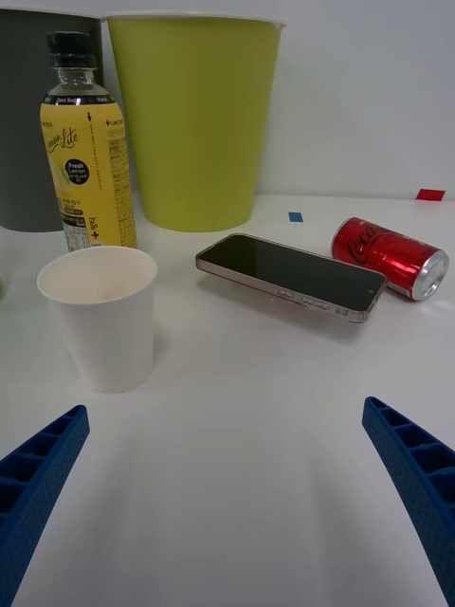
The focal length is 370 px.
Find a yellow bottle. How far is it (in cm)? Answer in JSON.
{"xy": [84, 137], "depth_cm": 27.7}
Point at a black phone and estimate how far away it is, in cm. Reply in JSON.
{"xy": [354, 294], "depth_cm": 29.9}
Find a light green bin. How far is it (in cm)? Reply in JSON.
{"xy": [196, 108], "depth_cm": 39.7}
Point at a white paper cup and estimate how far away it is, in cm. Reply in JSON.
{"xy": [104, 310], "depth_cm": 20.5}
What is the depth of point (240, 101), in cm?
40.8
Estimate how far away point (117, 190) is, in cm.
31.1
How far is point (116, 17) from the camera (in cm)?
36.7
